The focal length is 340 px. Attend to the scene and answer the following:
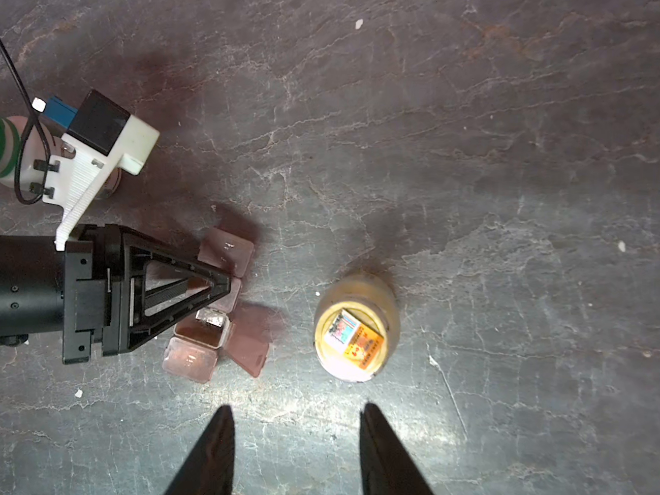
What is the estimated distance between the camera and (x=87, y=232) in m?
0.20

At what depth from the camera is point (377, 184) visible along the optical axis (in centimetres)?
26.8

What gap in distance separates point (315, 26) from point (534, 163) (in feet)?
0.63

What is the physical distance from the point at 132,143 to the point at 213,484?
19.4cm

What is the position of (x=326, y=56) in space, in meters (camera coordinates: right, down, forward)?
(-0.004, -0.144, 0.272)

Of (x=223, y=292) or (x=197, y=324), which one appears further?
(x=197, y=324)

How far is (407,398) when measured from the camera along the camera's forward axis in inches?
10.51

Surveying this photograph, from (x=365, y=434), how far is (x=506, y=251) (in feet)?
0.67

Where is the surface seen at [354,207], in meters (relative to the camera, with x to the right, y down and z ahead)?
(0.018, -0.030, 0.271)

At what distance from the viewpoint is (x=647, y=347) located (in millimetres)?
245

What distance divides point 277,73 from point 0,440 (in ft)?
1.46

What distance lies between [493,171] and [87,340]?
0.28 metres

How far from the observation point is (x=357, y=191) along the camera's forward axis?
0.886ft

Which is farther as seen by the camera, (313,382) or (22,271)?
(313,382)

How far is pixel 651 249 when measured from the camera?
0.798ft

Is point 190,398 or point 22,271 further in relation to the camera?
point 190,398

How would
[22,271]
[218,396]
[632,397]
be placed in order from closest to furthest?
[22,271], [632,397], [218,396]

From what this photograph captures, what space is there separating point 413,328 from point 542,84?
0.601 ft

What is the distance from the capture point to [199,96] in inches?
11.39

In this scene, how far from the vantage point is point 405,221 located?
26.5 centimetres

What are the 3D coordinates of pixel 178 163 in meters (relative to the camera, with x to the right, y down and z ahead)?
(-0.137, -0.071, 0.293)

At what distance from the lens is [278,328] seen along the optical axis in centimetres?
28.1

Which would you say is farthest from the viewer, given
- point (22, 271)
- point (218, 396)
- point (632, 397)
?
point (218, 396)
